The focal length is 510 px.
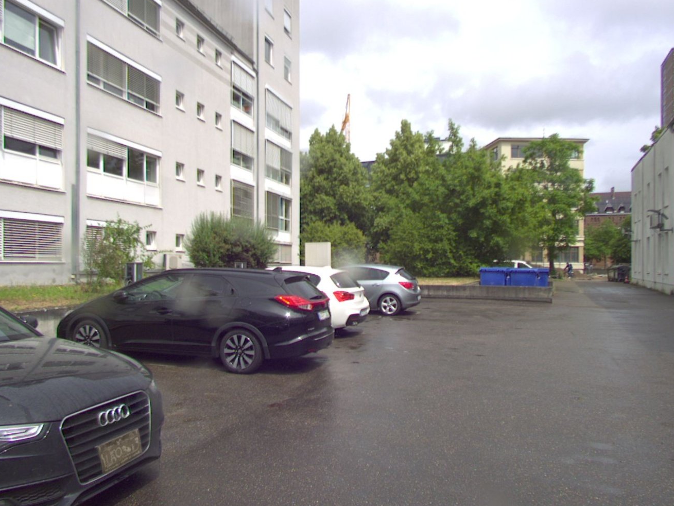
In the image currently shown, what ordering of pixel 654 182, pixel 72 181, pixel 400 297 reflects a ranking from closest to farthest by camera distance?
pixel 400 297
pixel 72 181
pixel 654 182

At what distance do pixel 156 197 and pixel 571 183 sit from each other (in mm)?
45411

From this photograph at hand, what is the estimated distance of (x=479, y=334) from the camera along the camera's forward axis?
1137 centimetres

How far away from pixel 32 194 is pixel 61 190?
1212 mm

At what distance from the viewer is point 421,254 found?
28.2 m

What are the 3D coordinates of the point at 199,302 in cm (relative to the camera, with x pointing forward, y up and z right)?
(708, -67, -192)

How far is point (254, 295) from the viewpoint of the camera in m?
7.19

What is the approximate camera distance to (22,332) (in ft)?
13.7

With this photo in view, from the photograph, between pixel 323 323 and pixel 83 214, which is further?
pixel 83 214

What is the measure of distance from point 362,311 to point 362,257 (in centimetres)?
2089

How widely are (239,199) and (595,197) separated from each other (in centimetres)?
4108

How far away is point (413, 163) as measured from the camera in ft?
147

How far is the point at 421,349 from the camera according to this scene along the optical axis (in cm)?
936

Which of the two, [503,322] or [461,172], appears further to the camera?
[461,172]

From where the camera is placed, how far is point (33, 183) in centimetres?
1513

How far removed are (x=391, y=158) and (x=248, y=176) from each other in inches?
819

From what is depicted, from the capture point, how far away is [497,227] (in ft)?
92.6

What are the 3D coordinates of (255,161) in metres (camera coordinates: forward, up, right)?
(29.72, 5.17, -4.77)

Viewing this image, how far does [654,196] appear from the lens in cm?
3227

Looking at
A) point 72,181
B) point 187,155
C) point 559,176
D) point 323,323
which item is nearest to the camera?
point 323,323

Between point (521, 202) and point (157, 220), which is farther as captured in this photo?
point (521, 202)

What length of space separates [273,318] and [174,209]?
16.4 meters

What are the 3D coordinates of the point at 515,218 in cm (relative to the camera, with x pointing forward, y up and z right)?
(3009, 193, 1027)
